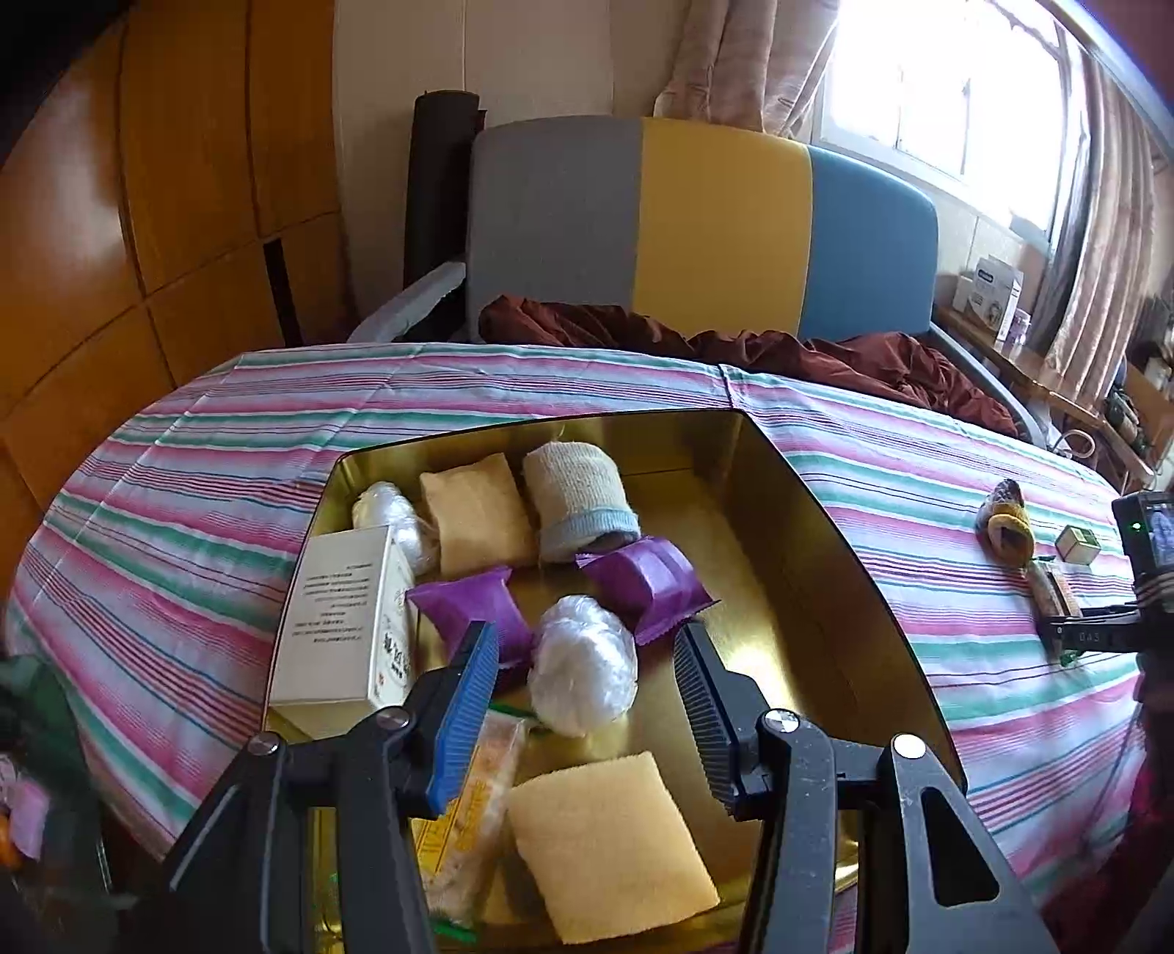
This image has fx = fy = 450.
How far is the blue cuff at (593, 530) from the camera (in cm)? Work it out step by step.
Actual size: about 5.6 cm
Edges: (540, 545), (637, 518)
Size in pixels = sqrt((637 - 540)^2 + (545 - 518)^2) = 101 px
Distance = focal length * actual size / size in pixels = 450 * 5.6 / 101 = 25.0 cm
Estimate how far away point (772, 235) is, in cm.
75.9
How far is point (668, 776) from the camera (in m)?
0.17
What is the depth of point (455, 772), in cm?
7.6
